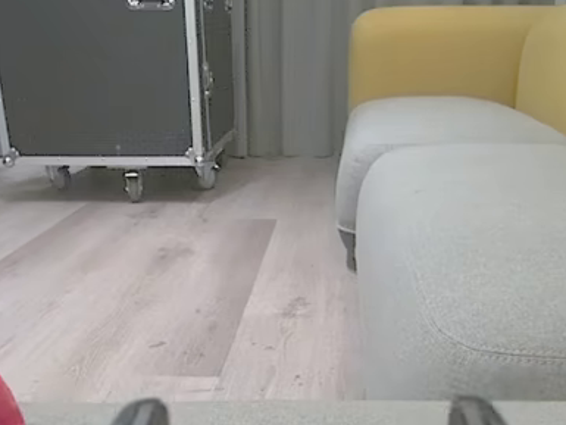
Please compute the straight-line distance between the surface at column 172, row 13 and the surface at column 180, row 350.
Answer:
roughly 4.9 ft
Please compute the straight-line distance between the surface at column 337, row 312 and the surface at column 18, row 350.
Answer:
roughly 2.2 ft
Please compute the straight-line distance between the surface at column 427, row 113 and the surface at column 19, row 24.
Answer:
roughly 4.6 ft
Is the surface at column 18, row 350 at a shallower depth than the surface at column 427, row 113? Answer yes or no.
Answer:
yes
